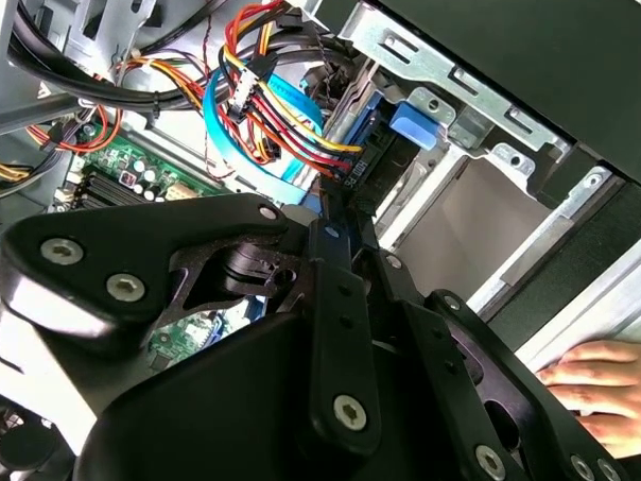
> How far from the camera would you say the spot at pixel x=157, y=51 is? Answer in millimetres. Leave out the unit.
272
> what depth is the spot at pixel x=170, y=167 at
Answer in millimetres. Leave out the unit.
305
> Is the spot at pixel x=75, y=38 or the spot at pixel x=212, y=336 the nearer one?
spot at pixel x=75, y=38
> The spot at pixel x=376, y=271 — depth? Answer in millimetres. Leave out the unit.
121
> Work out how far the spot at pixel x=157, y=51 is from the spot at pixel x=75, y=38. Answer in millimetres. Leave out the unit.
54
> Find the real distance, not the image one, between the spot at pixel x=170, y=167 and the spot at pixel x=376, y=271. Answer in millimetres. Leave out the unit.
232
> quick q: the spot at pixel x=231, y=12 farther from cam than the spot at pixel x=595, y=360?
No.
> Roughly how far is the spot at pixel x=595, y=360 from the spot at pixel x=231, y=12 in the actual scene? Answer in millimetres. Leave out the unit.
396
